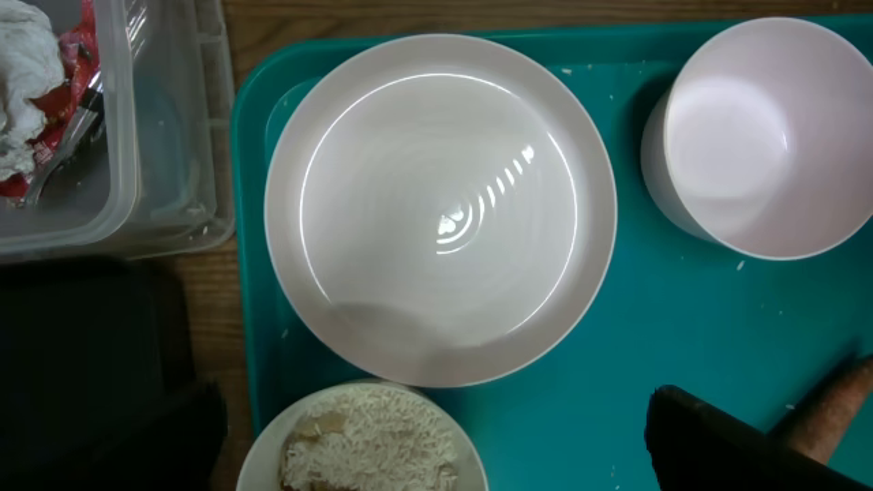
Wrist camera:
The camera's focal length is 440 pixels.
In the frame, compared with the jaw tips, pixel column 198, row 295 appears higher.
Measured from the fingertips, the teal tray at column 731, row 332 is 25 centimetres away.
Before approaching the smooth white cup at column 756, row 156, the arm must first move 19 centimetres right and 1 centimetre up.
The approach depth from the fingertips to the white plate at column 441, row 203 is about 17 centimetres.
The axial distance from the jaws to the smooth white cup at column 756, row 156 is 19 centimetres.
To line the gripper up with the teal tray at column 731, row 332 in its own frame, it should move 18 centimetres right and 9 centimetres down.
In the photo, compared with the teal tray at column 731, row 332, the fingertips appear lower.
